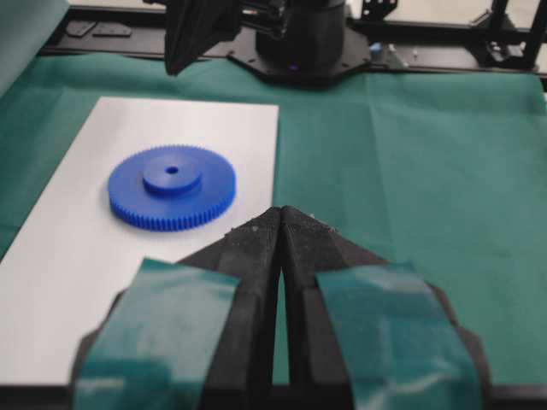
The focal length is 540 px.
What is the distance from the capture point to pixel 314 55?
712 millimetres

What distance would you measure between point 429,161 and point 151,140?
0.297 m

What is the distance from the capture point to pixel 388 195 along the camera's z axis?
0.523 m

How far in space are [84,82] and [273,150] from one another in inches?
11.40

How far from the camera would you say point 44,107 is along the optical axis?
650 millimetres

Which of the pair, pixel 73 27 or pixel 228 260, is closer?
pixel 228 260

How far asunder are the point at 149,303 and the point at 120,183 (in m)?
0.441

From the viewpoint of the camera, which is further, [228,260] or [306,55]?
[306,55]

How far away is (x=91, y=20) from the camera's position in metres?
0.890

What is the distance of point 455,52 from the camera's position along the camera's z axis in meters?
0.809

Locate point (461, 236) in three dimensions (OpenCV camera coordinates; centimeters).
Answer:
(17.5, 3.1, 47.9)

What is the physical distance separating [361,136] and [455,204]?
14.0cm

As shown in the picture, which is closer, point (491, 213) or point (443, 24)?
point (491, 213)

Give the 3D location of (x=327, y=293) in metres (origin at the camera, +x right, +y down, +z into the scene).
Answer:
(0.010, 0.015, 0.087)

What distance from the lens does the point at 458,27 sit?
0.847m

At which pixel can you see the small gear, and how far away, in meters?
(172, 185), 0.484 meters

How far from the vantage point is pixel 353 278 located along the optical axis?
91 mm

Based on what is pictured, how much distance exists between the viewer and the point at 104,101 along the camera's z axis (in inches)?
25.81
